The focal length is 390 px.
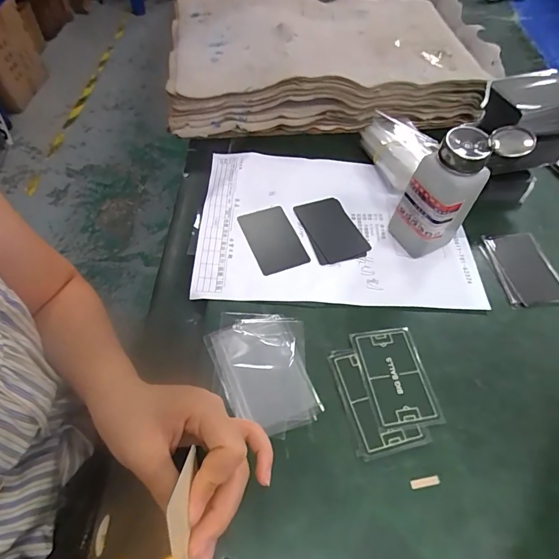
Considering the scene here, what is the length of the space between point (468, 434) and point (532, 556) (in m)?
0.08

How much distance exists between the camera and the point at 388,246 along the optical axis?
42.9 centimetres

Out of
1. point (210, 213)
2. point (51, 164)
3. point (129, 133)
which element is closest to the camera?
point (210, 213)

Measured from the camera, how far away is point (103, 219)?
1437 millimetres

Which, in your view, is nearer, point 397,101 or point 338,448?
point 338,448

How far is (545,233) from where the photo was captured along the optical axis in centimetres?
44.6

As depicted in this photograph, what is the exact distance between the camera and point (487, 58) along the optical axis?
0.56 metres

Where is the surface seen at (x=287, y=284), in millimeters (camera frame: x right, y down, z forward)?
(8, 5, 389)

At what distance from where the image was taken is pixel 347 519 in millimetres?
276

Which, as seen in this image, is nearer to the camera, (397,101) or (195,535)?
(195,535)

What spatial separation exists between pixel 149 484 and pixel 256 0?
626 mm

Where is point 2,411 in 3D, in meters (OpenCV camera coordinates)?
(-0.181, 0.086, 0.252)

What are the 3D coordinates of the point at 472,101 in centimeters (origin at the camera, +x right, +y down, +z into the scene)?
(26.2, -24.2, 52.3)

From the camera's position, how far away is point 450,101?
0.52 metres

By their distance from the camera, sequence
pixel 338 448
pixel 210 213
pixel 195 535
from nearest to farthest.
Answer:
1. pixel 195 535
2. pixel 338 448
3. pixel 210 213

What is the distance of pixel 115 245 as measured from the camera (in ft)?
4.54

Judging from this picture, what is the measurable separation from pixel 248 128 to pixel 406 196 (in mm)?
236

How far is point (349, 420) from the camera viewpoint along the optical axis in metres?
0.32

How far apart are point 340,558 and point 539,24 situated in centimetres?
103.7

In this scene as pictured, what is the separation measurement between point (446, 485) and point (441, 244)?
0.24 metres

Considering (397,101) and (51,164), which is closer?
(397,101)

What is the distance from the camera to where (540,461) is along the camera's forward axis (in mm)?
306

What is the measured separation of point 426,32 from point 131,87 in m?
1.80
